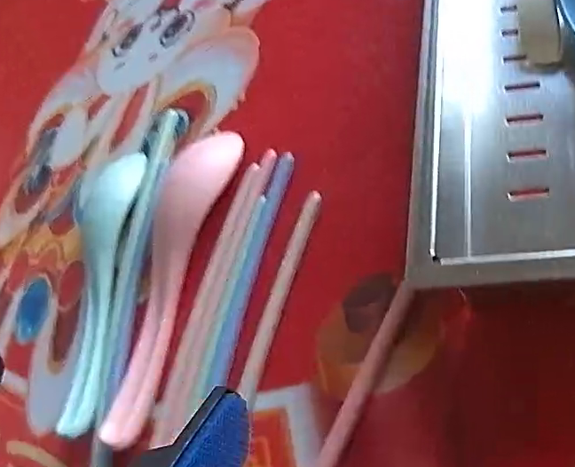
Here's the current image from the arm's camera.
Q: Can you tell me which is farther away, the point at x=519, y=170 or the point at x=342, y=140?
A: Between the point at x=519, y=170 and the point at x=342, y=140, the greater distance from the camera belongs to the point at x=342, y=140.
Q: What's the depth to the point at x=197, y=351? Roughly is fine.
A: Looking through the camera, the point at x=197, y=351 is about 21 centimetres away.
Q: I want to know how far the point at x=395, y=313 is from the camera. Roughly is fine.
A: The distance from the camera to the point at x=395, y=313 comes out to 18 centimetres.
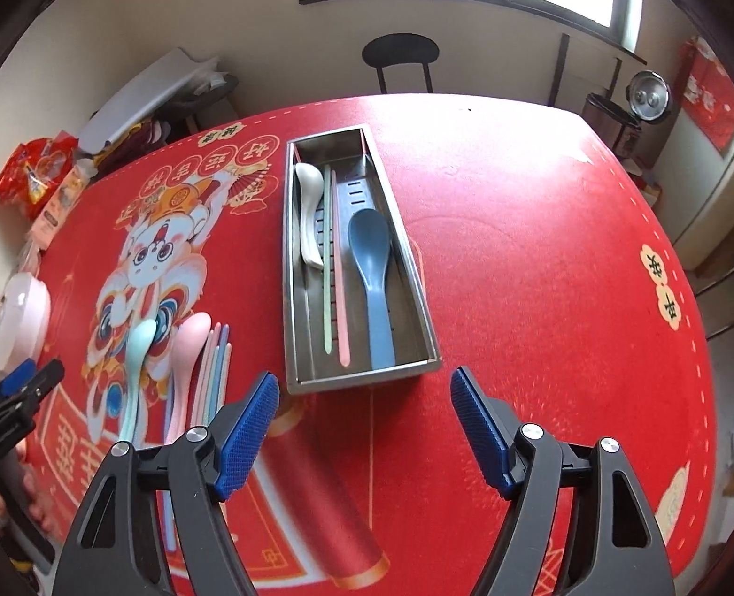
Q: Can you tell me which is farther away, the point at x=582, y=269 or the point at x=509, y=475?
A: Between the point at x=582, y=269 and the point at x=509, y=475, the greater distance from the camera belongs to the point at x=582, y=269.
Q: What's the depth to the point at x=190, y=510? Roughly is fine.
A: Looking through the camera, the point at x=190, y=510 is about 4 centimetres away.
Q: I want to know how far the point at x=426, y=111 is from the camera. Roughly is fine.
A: The distance from the camera to the point at x=426, y=111 comes out to 38 centimetres.
